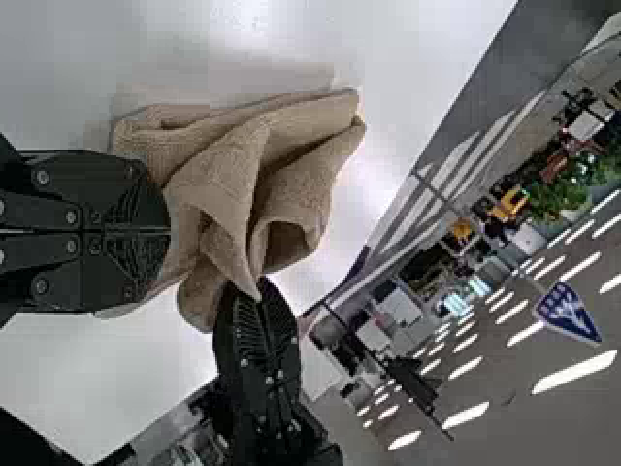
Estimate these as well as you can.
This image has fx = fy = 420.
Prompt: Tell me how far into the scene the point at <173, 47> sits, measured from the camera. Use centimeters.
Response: approx. 20.7 cm

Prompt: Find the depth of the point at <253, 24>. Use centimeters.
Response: approx. 23.0 cm

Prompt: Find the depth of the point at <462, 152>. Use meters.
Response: approx. 4.805 m

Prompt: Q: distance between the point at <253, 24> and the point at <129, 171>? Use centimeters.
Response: approx. 12.5 cm

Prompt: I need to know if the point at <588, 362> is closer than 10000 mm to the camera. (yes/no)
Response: yes

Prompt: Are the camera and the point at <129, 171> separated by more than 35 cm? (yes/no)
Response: no

